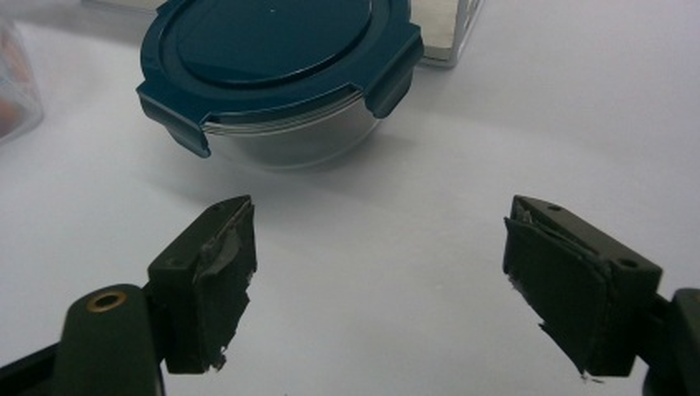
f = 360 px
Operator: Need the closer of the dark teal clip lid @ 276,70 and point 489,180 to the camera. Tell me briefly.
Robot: It looks like the dark teal clip lid @ 276,70 is nearer.
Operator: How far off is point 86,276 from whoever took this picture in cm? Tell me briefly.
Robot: About 20.3 cm.
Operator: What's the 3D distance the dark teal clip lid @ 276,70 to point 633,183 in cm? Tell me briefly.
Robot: ~19.4 cm
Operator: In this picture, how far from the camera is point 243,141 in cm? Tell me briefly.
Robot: I'd estimate 17.5 cm.
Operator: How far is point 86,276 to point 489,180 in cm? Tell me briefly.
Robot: About 23.5 cm.
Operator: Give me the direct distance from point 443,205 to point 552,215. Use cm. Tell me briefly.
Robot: Close to 11.3 cm.
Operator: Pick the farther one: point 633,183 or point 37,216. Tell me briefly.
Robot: Point 37,216 is farther.
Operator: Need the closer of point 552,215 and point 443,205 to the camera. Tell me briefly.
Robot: Point 552,215.
